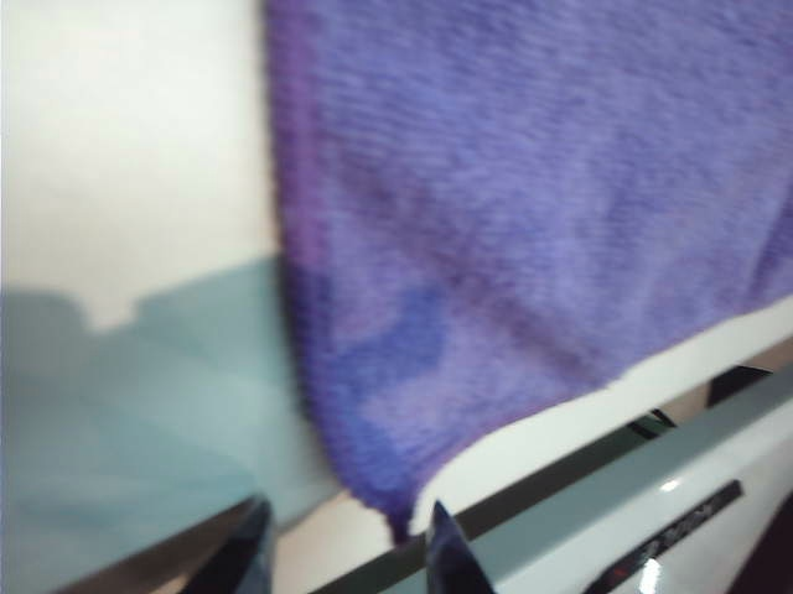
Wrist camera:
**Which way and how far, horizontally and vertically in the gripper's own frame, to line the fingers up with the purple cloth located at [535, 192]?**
right by 32 mm, up by 48 mm

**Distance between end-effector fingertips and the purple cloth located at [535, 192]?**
~65 mm

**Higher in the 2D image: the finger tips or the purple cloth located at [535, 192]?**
the purple cloth located at [535, 192]

